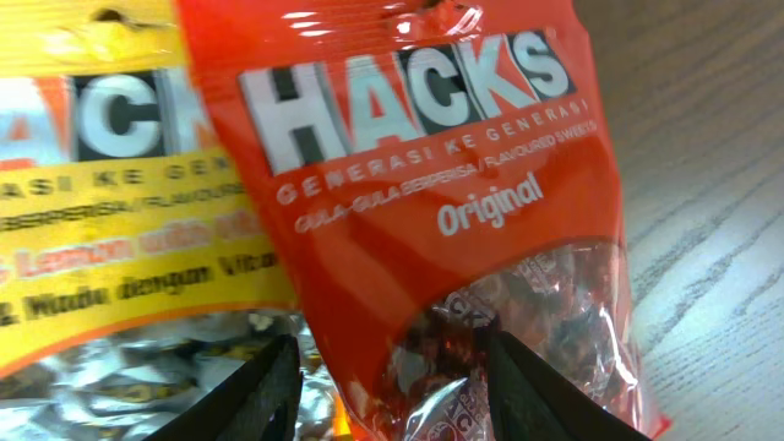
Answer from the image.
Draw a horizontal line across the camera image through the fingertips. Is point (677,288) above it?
Yes.
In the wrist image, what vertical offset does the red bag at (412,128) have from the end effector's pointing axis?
Up: 5.2 centimetres.
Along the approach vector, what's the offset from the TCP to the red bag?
1.8 centimetres.
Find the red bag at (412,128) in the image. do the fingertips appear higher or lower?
Lower.
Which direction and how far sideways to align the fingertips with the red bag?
Right: 0.5 centimetres.
